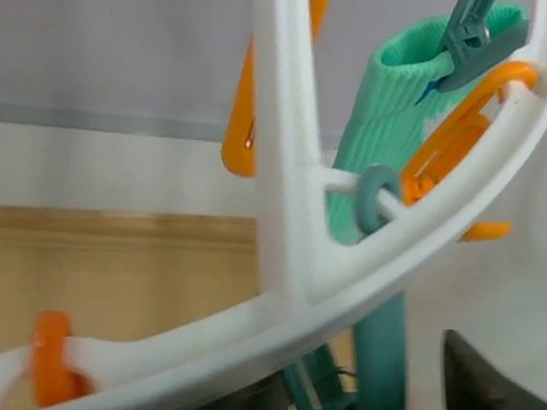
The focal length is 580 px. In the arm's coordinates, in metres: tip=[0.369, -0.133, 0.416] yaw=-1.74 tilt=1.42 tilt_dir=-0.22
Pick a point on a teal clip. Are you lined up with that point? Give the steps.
Teal clip: at (373, 404)
Spot straight below the gripper: (361, 345)
Error right in the image ≈ -0.005 m (measured parallel to the ground, though from here the point appears right of the landing spot)
Error up in the image ≈ -0.023 m
Image right, in the arm's axes = (cos(yaw), sin(yaw)) = (cos(-1.74), sin(-1.74)) = (-0.168, -0.986)
Image up, in the arm's axes = (-sin(yaw), cos(yaw)) = (0.986, -0.168)
Move = error right * image right + error up * image up = -0.005 * (-0.168, -0.986) + (-0.023) * (0.986, -0.168) = (-0.022, 0.009) m
New position = tip + move = (0.369, -0.133) + (-0.022, 0.009) = (0.347, -0.124) m
Distance to move = sqrt((-0.022)^2 + 0.009^2) = 0.024 m
Lined up (within 0.02 m)? 0.024 >= 0.02, so no
